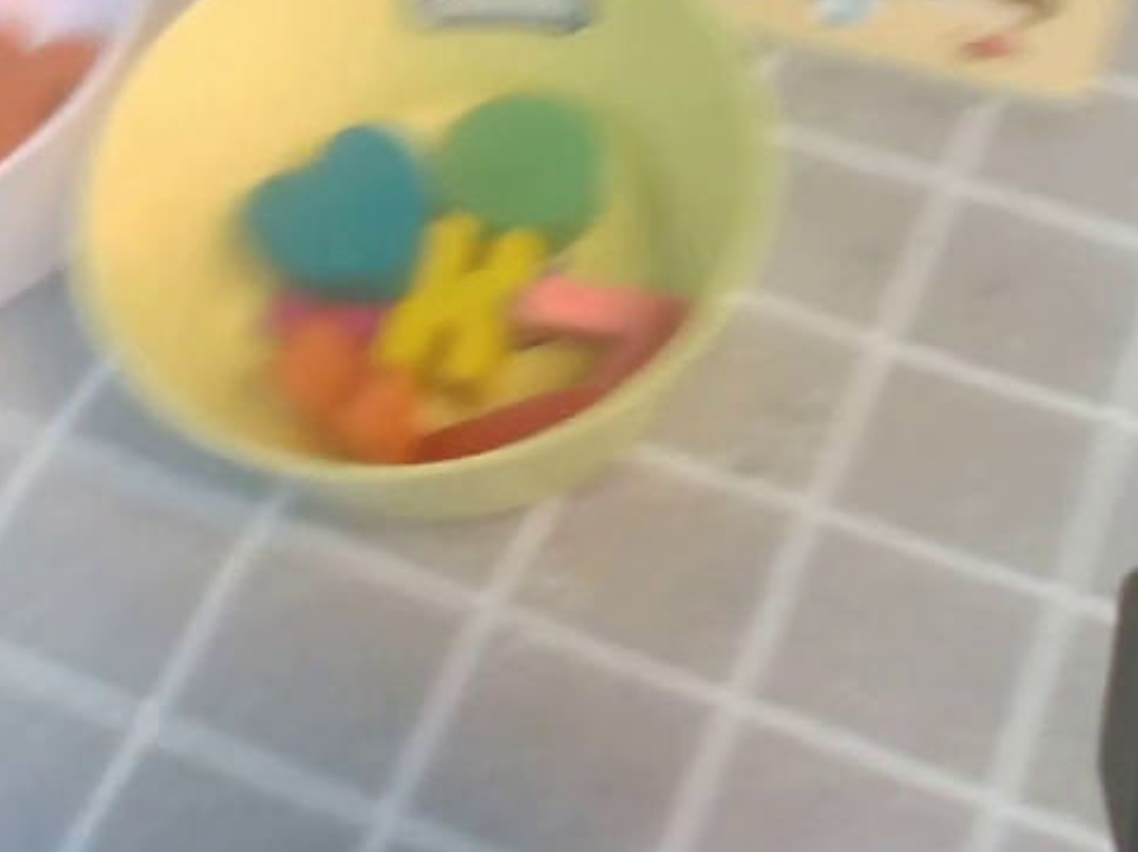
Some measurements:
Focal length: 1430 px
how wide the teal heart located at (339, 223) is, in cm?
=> Roughly 3.4cm.
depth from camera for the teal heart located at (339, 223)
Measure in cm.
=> Roughly 27.3cm.
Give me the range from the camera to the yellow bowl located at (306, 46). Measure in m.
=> Roughly 0.293m.
